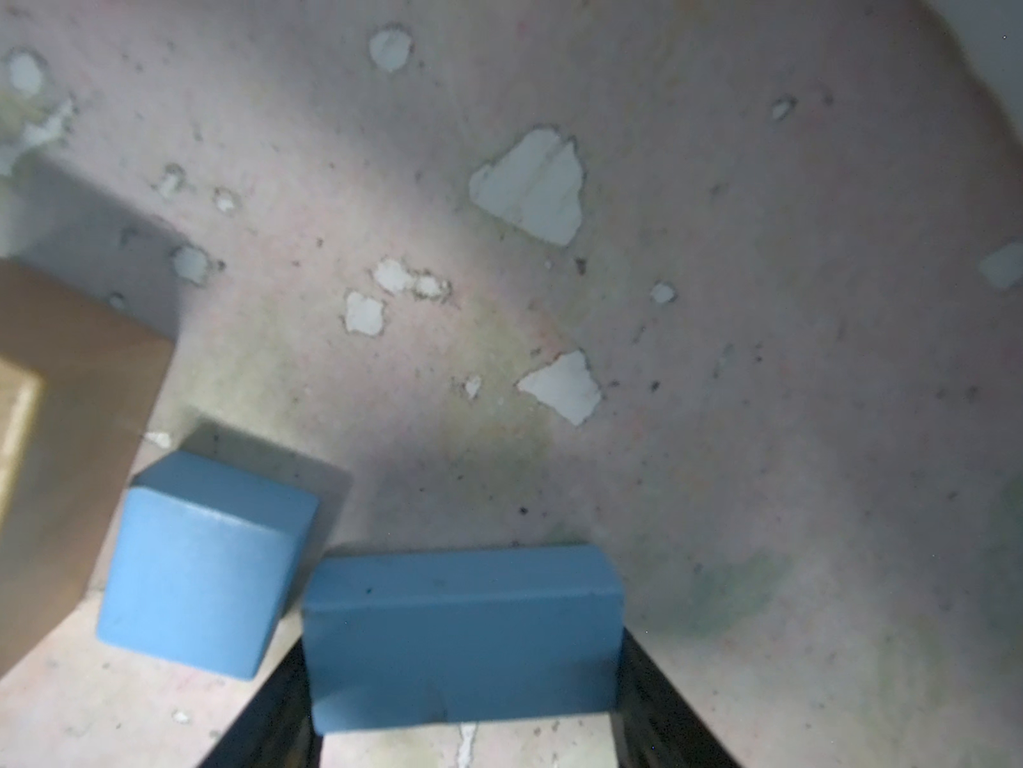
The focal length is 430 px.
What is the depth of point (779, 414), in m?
0.09
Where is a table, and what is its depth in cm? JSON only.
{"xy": [699, 298], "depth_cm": 8.6}
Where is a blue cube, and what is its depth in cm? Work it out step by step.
Location: (208, 559)
Endpoints: (117, 537), (288, 593)
Apparent size = √((288 − 117)² + (593 − 537)²) = 180 px
True size ≈ 3.0 cm
Distance = focal length × true size ÷ apparent size = 430 × 3.0 ÷ 180 = 7.2 cm
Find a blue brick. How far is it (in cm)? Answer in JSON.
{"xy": [463, 619], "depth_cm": 8.0}
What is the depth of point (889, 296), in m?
0.09
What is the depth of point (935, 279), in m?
0.09
